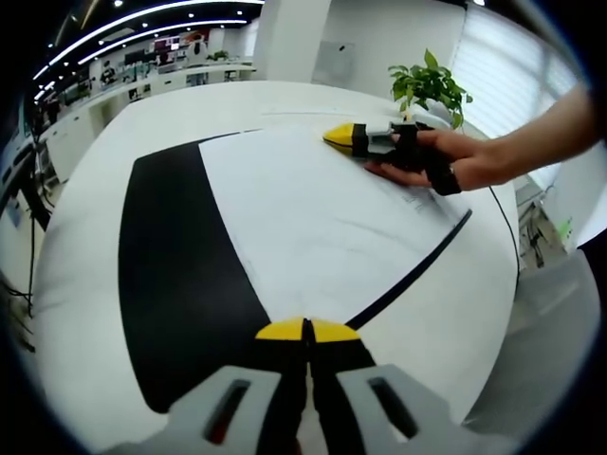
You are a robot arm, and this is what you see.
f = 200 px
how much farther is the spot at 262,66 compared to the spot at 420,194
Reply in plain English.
The spot at 262,66 is 1801 mm farther back.
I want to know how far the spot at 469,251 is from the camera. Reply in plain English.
About 206 mm from the camera.
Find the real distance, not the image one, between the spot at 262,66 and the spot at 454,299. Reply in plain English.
I get 3075 mm.
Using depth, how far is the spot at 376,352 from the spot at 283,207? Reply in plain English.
About 148 mm, straight-line.
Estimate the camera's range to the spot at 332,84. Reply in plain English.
Roughly 2761 mm from the viewpoint.
